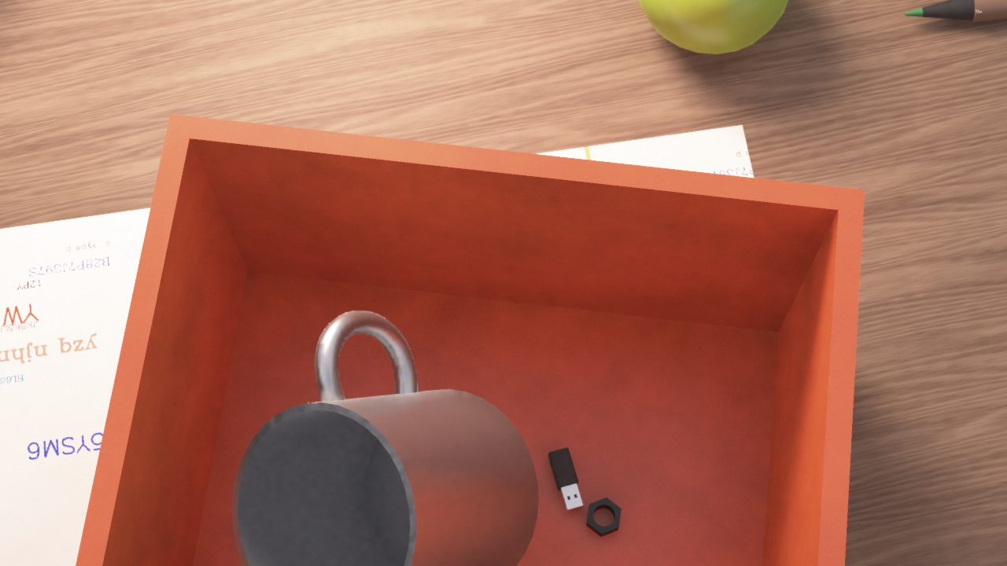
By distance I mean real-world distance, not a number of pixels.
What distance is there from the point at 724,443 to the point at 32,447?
35.1 cm

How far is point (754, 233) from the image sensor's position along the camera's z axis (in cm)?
73.7

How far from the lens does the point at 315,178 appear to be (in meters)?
0.740

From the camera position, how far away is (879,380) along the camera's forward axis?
853 mm

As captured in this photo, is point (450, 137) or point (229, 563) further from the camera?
point (450, 137)

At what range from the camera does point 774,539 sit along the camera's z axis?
2.573ft

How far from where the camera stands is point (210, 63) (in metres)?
0.916

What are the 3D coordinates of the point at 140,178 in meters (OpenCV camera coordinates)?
(-0.196, -0.056, 0.893)

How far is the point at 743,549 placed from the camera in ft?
2.692

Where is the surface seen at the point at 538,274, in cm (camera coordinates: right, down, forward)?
(1.7, -0.4, 82.2)

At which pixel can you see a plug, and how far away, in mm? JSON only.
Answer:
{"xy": [566, 478], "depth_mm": 821}

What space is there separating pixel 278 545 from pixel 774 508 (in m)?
0.246

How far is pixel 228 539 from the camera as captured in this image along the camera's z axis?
0.823 meters

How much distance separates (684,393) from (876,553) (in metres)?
0.123

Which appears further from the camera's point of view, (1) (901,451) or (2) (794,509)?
(1) (901,451)

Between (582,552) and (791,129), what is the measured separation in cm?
26.0

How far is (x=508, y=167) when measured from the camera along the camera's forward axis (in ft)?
2.325
